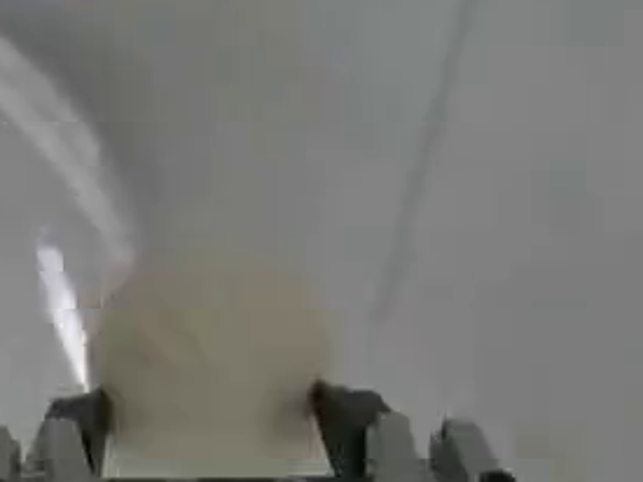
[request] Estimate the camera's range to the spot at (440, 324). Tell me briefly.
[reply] Maybe 46.7 cm.
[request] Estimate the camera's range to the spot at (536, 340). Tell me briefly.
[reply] Maybe 47.6 cm.
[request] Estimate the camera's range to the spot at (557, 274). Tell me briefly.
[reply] Maybe 47.8 cm.
